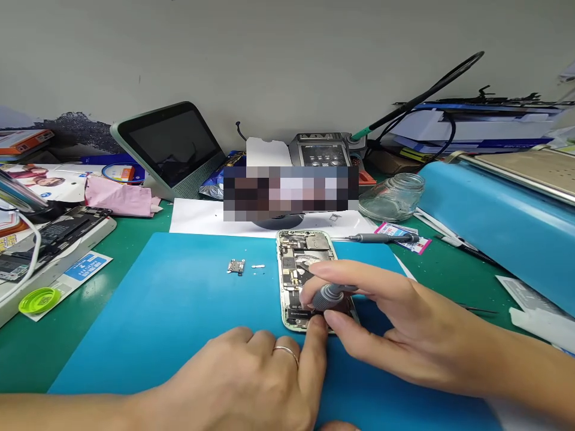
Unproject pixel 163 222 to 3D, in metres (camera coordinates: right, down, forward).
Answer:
(-0.193, 0.014, 0.262)

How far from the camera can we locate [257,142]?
0.34 meters

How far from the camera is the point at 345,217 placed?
1.087 feet

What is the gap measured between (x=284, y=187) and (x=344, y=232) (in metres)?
0.12

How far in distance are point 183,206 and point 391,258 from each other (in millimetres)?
301

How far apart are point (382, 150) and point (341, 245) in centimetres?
32.8

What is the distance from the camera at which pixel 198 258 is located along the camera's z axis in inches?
8.78

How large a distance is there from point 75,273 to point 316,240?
1.011ft

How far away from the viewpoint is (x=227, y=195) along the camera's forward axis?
203 mm

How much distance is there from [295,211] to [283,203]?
0.03 m

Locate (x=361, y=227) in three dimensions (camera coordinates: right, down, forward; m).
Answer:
(0.106, 0.023, 0.313)

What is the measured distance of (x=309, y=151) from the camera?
0.31m

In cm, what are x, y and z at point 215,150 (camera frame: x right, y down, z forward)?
(-14.0, -17.2, 34.7)

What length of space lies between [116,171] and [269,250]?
0.34 m

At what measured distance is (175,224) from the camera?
25.6 cm

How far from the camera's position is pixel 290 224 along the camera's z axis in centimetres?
29.7

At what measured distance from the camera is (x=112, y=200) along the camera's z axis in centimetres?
23.7

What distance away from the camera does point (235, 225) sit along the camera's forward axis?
275 millimetres
